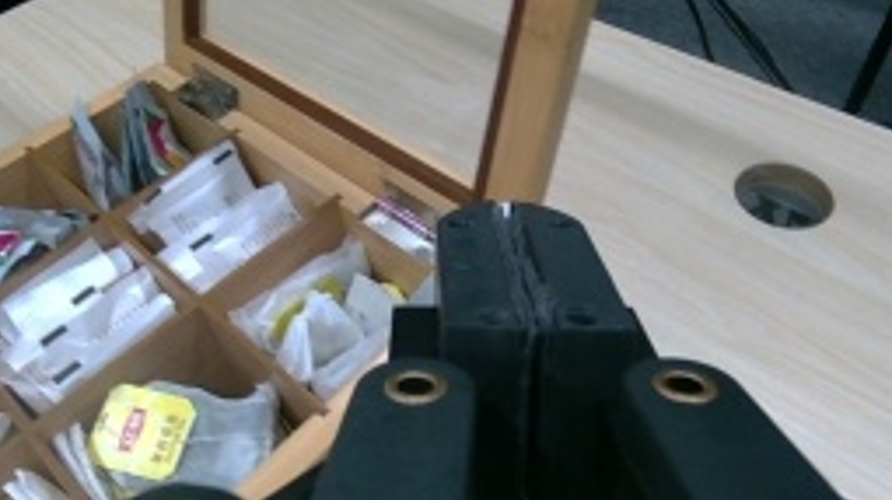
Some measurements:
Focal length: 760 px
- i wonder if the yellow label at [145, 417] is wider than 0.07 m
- no
